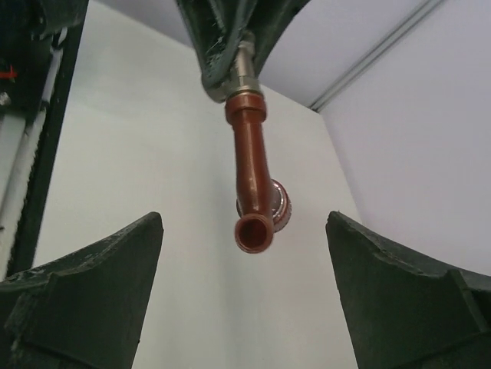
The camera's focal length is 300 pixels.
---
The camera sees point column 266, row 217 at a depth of 15.9 cm.
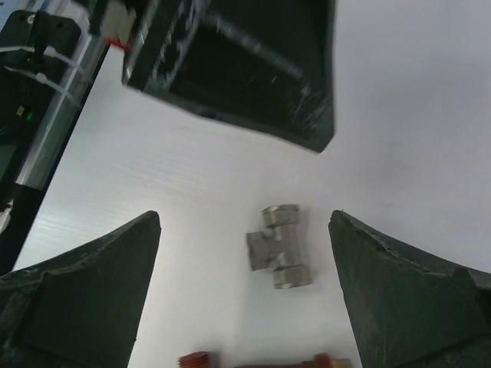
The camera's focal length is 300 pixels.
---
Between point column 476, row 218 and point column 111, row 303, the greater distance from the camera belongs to point column 476, row 218.
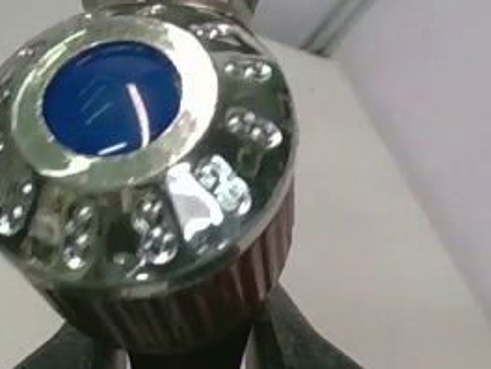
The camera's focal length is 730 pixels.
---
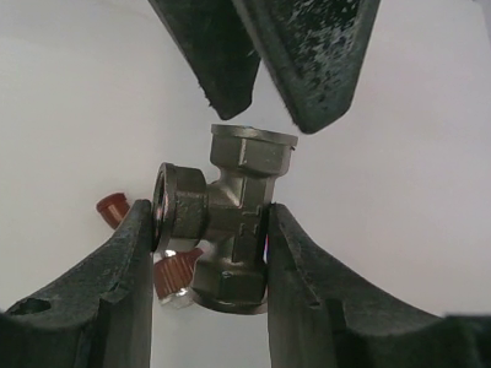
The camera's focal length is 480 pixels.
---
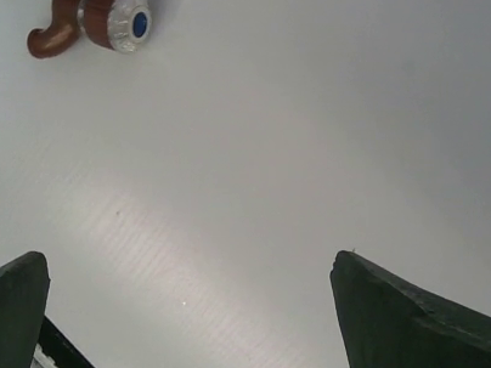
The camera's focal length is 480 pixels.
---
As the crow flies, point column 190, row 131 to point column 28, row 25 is 14.6 cm.
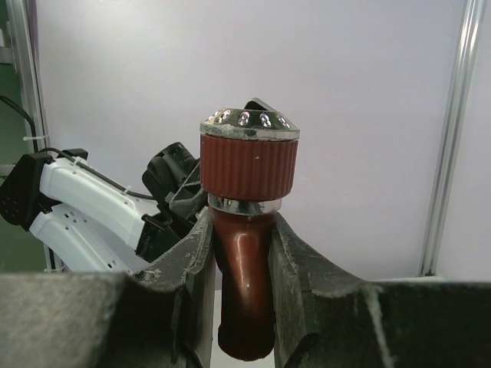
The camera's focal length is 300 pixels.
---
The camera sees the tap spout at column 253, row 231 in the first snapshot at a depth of 15.9 cm.
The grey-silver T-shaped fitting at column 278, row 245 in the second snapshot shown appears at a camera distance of 19.4 cm.
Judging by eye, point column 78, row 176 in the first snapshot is 39.2 cm from the camera.
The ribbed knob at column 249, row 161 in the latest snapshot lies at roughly 10.8 cm from the camera.
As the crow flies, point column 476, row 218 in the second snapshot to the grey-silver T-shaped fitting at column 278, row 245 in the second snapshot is 14.4 cm.
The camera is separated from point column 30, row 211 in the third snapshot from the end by 28.7 cm.
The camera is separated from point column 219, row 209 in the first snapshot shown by 50.7 cm.
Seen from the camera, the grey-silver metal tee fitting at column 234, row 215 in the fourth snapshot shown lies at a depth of 13.7 cm.
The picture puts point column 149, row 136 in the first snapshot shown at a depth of 49.7 cm.
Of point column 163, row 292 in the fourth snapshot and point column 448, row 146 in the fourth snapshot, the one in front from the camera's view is point column 163, row 292 in the fourth snapshot.
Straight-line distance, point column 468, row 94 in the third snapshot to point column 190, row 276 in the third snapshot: 83.3 cm.
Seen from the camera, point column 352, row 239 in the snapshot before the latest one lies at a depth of 28.8 cm.
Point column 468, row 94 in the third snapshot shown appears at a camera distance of 85.9 cm.
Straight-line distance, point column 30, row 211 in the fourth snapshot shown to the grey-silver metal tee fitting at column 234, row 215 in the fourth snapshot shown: 19.8 cm.
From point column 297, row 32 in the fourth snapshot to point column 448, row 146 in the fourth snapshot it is 50.9 cm.
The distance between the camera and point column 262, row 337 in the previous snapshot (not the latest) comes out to 30.2 cm.
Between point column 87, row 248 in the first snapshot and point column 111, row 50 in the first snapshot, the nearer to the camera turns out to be point column 87, row 248 in the first snapshot.
